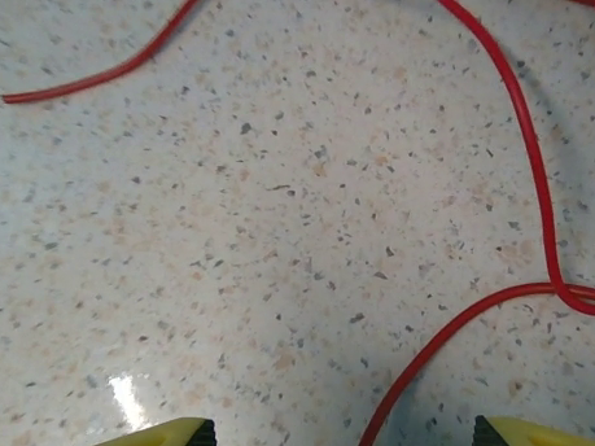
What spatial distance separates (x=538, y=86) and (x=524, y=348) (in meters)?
0.082

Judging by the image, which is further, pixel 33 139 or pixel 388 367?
pixel 33 139

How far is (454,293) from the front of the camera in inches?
5.57

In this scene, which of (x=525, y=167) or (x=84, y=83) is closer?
(x=525, y=167)

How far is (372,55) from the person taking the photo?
17.1cm

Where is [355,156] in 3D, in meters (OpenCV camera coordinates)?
(0.019, -0.021, 0.161)

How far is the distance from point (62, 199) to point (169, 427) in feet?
0.375

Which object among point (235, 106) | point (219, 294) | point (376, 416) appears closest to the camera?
point (376, 416)

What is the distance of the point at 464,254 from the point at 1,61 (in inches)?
7.11

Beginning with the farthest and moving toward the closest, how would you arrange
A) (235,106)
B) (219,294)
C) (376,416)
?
(235,106), (219,294), (376,416)

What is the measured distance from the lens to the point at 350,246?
152 millimetres

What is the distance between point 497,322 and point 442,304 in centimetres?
1.6

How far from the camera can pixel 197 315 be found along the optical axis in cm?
15.3

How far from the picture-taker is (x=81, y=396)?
152 mm

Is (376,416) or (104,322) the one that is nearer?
(376,416)

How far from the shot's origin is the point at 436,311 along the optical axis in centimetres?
14.1

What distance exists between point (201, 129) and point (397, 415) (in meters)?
0.110

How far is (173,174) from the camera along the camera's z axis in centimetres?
17.1

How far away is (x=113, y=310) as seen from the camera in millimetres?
159

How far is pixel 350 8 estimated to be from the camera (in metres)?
0.179

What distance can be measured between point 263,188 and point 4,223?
0.089m

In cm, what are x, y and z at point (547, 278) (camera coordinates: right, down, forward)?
(7.1, 1.6, 13.8)

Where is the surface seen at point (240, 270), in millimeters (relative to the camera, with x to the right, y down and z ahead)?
(-17, 15, 156)
